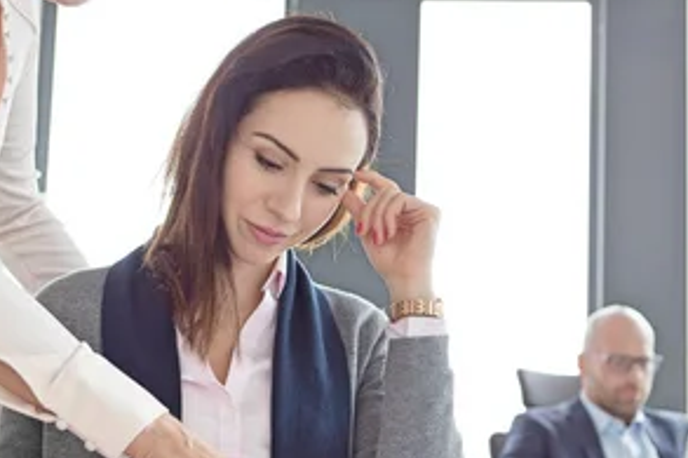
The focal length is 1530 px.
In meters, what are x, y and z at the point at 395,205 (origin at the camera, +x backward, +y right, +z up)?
(-1.90, 0.06, 0.03)

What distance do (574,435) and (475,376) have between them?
1278 mm

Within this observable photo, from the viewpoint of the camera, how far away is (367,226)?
1899 millimetres

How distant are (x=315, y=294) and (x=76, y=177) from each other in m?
4.26

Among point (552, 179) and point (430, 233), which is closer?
point (430, 233)

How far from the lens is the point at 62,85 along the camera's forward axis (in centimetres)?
610

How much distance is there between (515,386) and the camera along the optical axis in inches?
235

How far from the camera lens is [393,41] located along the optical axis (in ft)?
20.7

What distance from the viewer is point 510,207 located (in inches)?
242

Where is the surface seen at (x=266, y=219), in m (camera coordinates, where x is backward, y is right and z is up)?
(-1.88, -0.10, 0.01)

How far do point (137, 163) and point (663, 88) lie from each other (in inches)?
83.5

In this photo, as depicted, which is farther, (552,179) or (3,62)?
(552,179)

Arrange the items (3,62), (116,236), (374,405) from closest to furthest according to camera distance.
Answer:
(3,62)
(374,405)
(116,236)

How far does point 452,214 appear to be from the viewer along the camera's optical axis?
6.12 m

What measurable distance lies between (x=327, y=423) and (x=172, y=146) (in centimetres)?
45

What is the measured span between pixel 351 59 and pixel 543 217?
4.24m

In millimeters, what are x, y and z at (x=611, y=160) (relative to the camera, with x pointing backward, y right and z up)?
(-6132, 1075, 274)

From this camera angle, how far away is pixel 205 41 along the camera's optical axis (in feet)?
20.6

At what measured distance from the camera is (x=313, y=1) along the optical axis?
6.31 metres

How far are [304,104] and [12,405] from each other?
0.82 metres

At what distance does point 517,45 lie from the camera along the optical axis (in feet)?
20.9

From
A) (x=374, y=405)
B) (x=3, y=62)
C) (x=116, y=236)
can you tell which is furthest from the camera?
(x=116, y=236)

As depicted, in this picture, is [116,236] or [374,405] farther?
[116,236]
